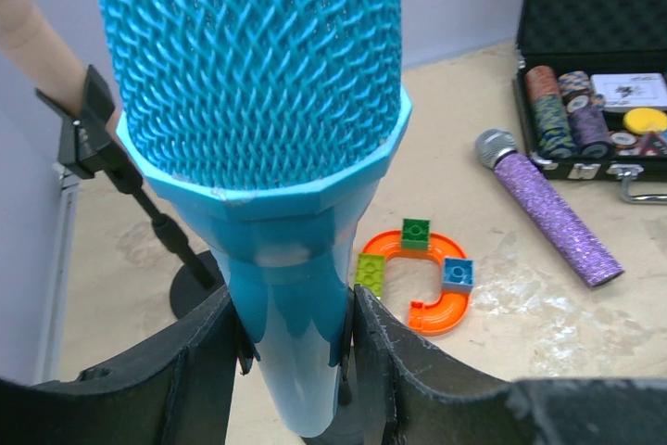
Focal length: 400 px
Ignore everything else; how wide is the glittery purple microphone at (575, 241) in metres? Best guess: 0.040 m.
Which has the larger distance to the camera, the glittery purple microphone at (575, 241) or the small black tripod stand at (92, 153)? That would be the glittery purple microphone.
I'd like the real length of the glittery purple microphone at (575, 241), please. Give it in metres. around 0.232 m
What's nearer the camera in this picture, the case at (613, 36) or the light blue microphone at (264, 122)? Looks like the light blue microphone.
